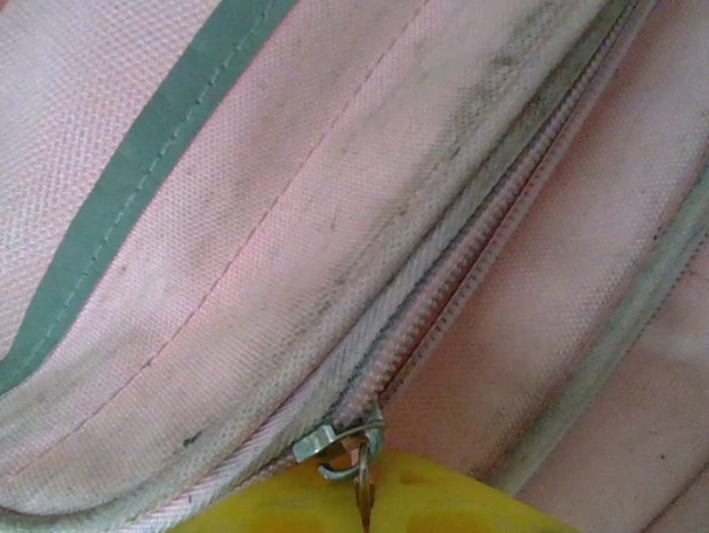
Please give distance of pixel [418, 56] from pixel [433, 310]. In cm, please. 4.3 centimetres
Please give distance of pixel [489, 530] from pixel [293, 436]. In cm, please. 3.0 centimetres
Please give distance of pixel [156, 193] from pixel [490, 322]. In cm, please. 6.8 centimetres
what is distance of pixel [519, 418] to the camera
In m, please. 0.097 metres
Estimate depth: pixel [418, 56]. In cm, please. 9.2 centimetres
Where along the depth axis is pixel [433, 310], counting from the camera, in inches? 3.3 inches
